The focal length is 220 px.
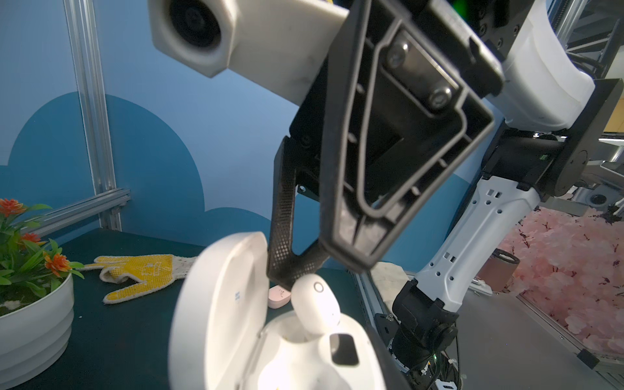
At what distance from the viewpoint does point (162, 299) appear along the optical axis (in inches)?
16.93

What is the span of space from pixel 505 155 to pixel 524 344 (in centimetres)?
49.6

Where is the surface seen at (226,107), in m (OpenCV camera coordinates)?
(-0.200, -0.250, 0.538)

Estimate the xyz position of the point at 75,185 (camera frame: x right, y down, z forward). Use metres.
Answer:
(-0.550, -0.071, 0.519)

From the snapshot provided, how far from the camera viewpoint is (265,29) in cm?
9.2

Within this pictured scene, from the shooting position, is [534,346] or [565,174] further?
[534,346]

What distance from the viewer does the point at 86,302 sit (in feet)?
1.285

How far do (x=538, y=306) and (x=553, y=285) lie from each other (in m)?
0.079

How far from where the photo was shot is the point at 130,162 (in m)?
0.575

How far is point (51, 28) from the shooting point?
0.428m

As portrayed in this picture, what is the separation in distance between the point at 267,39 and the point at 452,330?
410 millimetres

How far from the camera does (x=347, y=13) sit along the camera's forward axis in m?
0.084

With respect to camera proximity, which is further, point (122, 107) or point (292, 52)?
point (122, 107)

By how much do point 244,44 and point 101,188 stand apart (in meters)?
0.700

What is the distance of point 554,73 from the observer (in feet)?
0.647

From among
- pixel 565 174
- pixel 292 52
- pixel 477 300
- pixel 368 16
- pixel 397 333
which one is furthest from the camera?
pixel 477 300

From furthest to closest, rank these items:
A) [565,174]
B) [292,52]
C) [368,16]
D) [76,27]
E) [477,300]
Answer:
[477,300]
[76,27]
[565,174]
[292,52]
[368,16]

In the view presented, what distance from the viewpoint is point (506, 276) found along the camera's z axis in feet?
2.329

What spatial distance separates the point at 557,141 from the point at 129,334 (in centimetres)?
67.0

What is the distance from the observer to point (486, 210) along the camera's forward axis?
12.49 inches

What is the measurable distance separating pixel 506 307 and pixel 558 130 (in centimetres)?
61.1

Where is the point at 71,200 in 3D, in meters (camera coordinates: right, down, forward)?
(-0.552, -0.038, 0.512)

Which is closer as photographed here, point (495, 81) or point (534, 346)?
point (495, 81)
